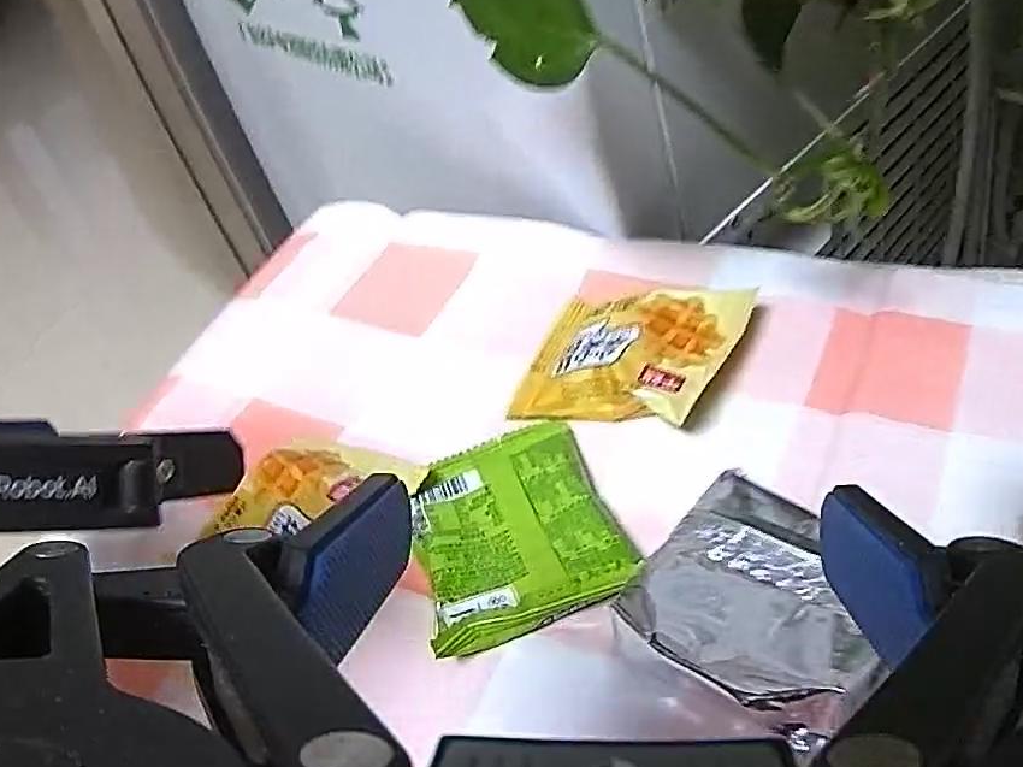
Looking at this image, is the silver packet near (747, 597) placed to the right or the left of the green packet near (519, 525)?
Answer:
right
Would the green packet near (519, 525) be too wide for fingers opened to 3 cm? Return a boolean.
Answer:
true
